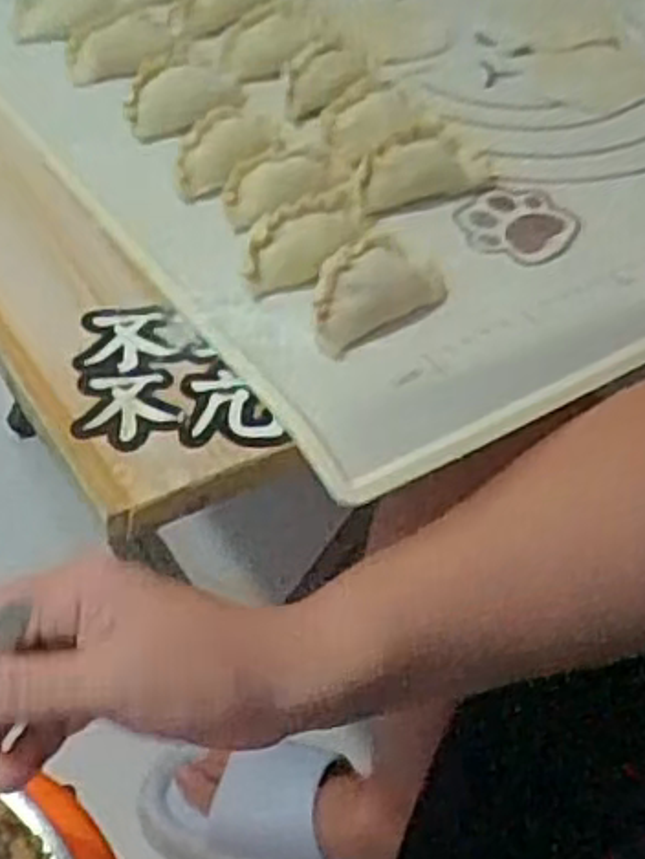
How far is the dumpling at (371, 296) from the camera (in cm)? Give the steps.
Edges: (315, 329), (439, 269)
Physical size ~ 5.1 cm
Size in the image = sqrt((439 - 315)**2 + (329 - 269)**2) = 138 px
Focal length ~ 1090 px
Depth = focal length * physical size / size in the image = 1090 * 5.1 / 138 = 40.3 cm
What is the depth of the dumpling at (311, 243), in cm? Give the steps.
Edges: (244, 263), (365, 227)
Physical size ~ 4.8 cm
Size in the image = sqrt((365 - 244)**2 + (263 - 227)**2) = 126 px
Depth = focal length * physical size / size in the image = 1090 * 4.8 / 126 = 41.5 cm
